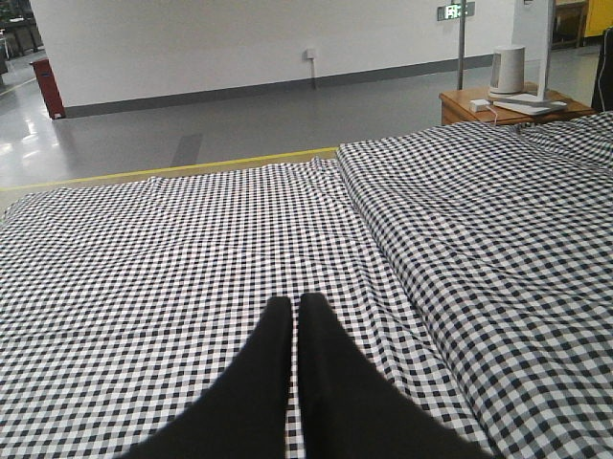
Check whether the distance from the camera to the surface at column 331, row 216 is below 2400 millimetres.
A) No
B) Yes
B
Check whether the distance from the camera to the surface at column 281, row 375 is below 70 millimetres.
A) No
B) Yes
A
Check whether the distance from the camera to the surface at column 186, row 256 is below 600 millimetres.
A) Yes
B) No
B
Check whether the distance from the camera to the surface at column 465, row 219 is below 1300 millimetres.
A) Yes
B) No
A
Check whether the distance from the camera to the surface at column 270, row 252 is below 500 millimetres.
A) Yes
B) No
B
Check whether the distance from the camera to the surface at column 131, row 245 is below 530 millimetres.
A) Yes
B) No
B
